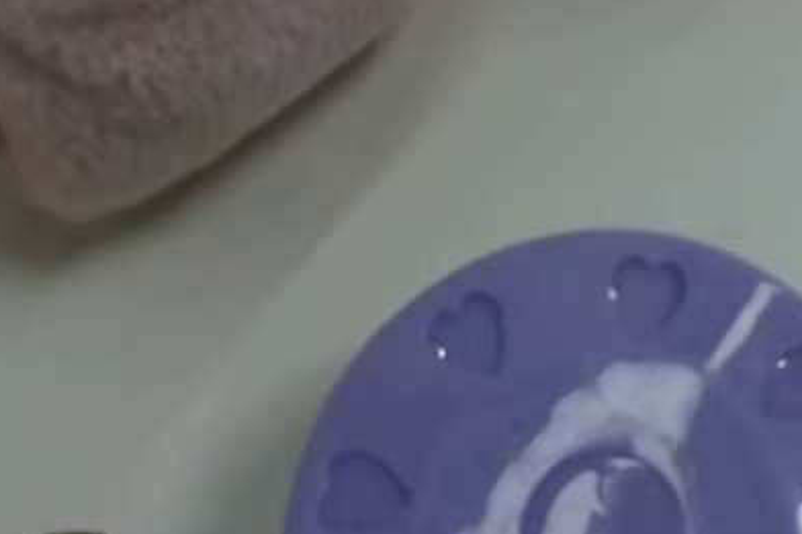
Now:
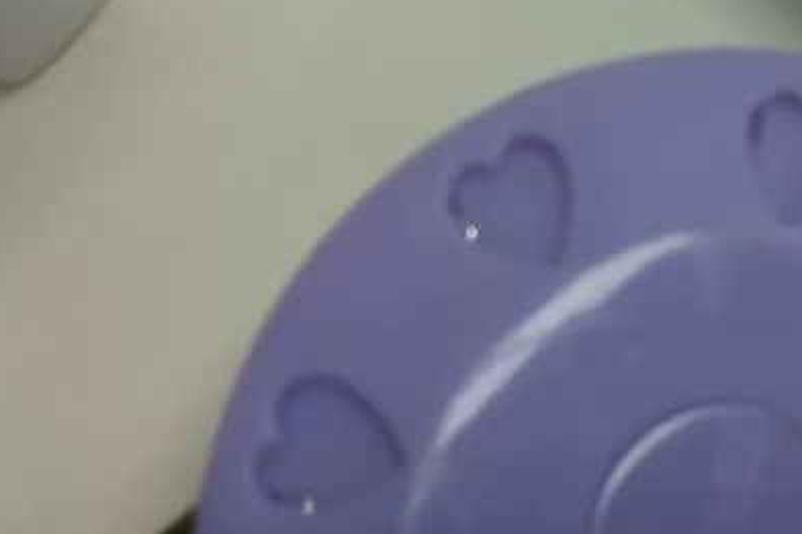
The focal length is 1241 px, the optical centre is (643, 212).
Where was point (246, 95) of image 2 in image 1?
out of view
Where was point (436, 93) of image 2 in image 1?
out of view
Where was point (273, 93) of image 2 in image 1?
out of view
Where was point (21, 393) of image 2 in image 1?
out of view
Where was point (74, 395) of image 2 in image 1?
out of view
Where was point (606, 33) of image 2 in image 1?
out of view
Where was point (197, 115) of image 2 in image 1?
out of view
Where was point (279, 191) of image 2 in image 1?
out of view
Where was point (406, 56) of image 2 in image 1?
out of view
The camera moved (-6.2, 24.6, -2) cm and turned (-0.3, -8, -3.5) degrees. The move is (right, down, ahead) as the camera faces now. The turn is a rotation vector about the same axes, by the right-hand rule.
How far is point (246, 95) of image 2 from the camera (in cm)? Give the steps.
Match in image 1: out of view, so can't triangulate
Depth by eye: about 15.7 cm
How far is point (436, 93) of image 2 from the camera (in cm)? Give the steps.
Match in image 1: out of view, so can't triangulate
Depth by eye: about 15.3 cm
